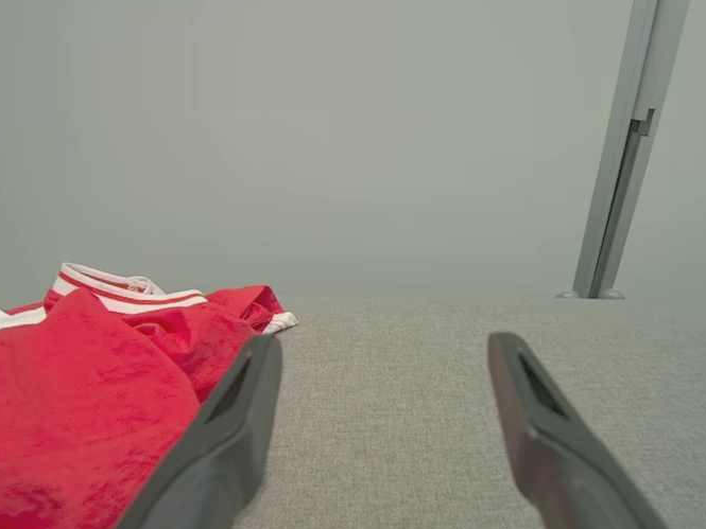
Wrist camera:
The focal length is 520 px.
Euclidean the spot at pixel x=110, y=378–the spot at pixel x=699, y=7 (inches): 29
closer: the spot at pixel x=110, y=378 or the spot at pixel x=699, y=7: spot at pixel x=110, y=378
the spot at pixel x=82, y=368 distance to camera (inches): 10
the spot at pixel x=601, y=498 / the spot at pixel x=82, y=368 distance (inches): 9
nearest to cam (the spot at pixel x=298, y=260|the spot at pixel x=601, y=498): spot at pixel x=601, y=498
